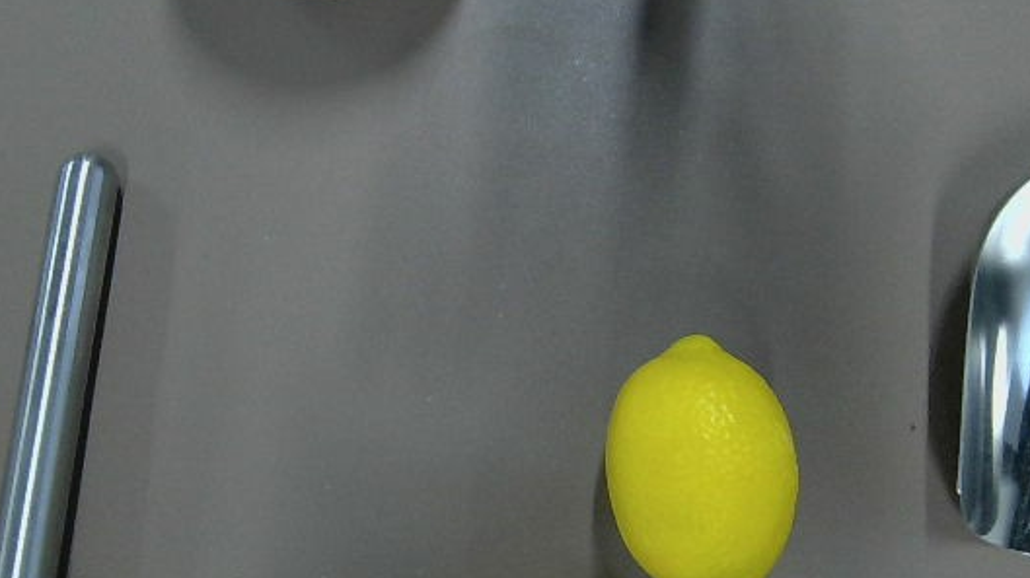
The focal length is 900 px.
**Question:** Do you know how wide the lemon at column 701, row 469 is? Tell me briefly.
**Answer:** Maybe 7.2 centimeters.

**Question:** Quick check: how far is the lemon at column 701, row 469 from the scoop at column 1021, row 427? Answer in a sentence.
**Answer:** I'd say 13.6 centimeters.

